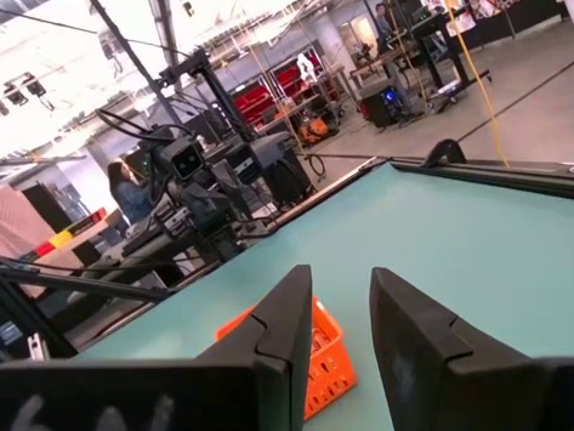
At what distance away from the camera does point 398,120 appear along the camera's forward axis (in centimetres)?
452.4

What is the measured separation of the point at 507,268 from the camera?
1.157 feet

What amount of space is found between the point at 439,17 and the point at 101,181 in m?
4.037

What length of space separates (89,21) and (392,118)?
331.7 cm

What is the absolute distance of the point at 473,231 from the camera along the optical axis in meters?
0.440

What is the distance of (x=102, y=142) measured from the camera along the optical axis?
4.275 metres

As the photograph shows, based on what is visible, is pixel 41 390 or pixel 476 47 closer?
pixel 41 390

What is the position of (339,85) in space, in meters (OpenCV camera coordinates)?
(0.665, -1.643, 4.930)

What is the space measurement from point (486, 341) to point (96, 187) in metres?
4.743

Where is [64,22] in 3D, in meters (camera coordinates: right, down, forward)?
(-2.130, -1.853, 3.828)

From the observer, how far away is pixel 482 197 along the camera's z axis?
0.498m

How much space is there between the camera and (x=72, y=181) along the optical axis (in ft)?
13.859

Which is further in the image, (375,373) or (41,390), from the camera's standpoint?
(375,373)

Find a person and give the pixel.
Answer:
(129,185)

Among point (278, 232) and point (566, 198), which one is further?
point (278, 232)

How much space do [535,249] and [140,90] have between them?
448.7cm

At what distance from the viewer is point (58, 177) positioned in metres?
4.176

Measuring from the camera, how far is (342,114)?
5.084 metres
